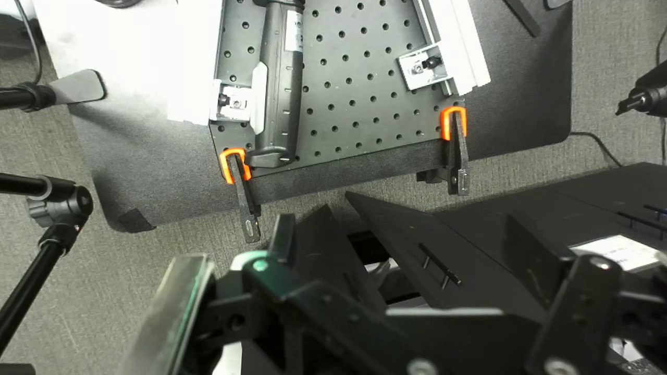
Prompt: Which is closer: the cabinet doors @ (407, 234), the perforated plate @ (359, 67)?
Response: the perforated plate

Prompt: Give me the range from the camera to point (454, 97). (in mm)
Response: about 467 millimeters

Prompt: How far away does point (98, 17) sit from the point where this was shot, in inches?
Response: about 16 inches

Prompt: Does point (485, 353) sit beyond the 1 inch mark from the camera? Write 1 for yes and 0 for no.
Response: 1

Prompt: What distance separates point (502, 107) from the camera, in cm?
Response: about 48 centimeters

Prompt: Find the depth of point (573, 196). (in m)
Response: about 1.22 meters

